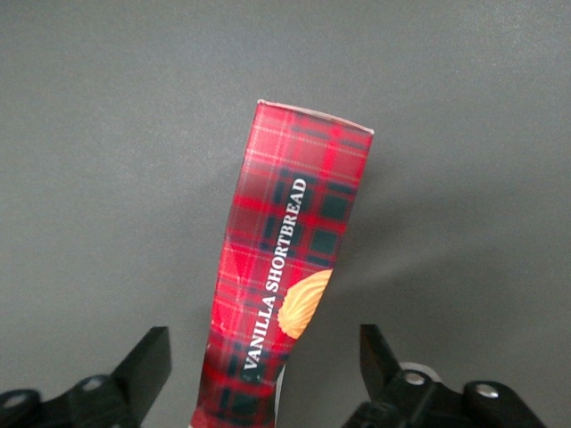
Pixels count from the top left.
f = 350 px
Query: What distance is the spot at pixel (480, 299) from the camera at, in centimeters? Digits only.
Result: 22.3
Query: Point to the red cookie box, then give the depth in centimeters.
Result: (281, 294), 12.2 cm
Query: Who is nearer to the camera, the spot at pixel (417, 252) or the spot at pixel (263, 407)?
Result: spot at pixel (263, 407)
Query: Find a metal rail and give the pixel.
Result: can't see any metal rail
